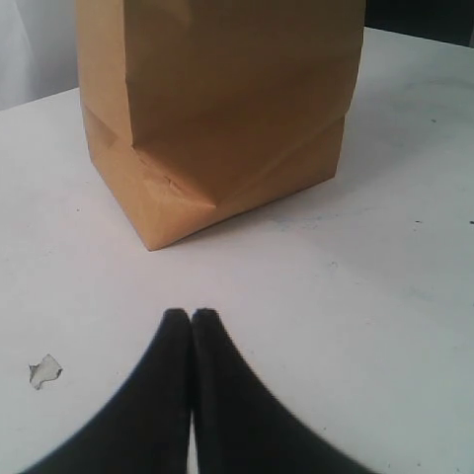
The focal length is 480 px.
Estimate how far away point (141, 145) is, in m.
0.36
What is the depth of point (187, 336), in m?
0.10
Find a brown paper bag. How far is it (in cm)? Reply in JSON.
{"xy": [216, 99], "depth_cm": 34.5}
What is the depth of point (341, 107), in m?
0.46
